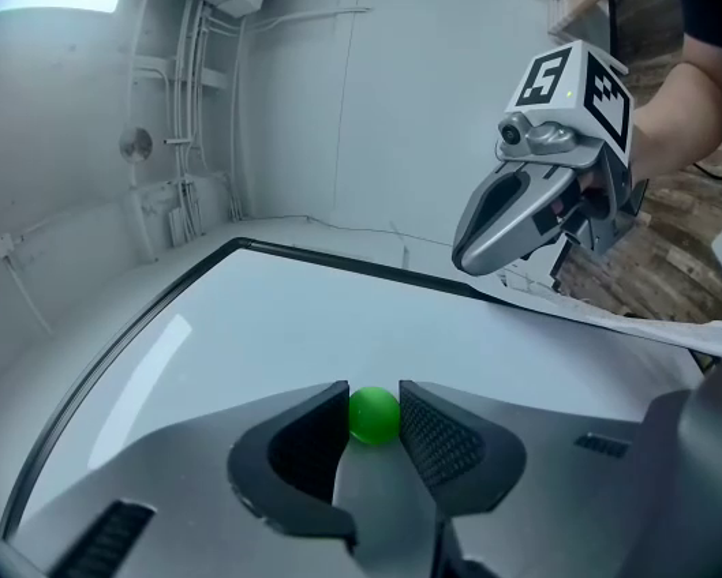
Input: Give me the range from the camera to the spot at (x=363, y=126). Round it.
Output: Roughly 49 in from the viewpoint.
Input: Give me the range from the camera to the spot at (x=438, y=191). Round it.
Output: Roughly 55 in from the viewpoint.
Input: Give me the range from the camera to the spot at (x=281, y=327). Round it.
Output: Roughly 6 in from the viewpoint.
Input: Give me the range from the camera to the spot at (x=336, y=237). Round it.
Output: Roughly 61 in from the viewpoint.
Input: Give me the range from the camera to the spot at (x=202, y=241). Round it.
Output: Roughly 51 in from the viewpoint.
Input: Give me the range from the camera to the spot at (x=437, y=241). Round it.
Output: Roughly 63 in from the viewpoint.
